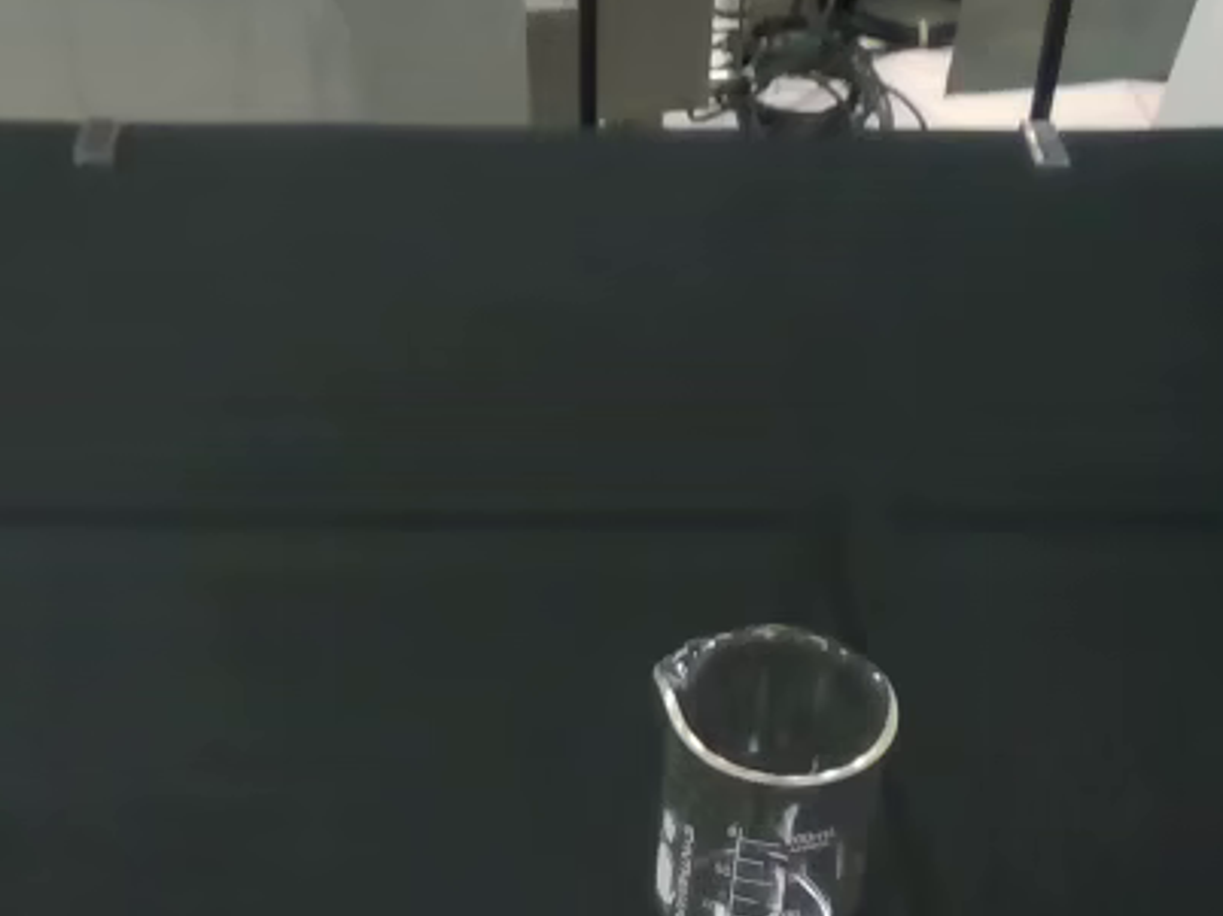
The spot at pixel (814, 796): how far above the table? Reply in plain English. Its height is 8.4 cm.
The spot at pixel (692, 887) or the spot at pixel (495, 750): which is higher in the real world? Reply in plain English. The spot at pixel (692, 887) is higher.
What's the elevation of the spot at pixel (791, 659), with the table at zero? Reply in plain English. It's 8.8 cm up.
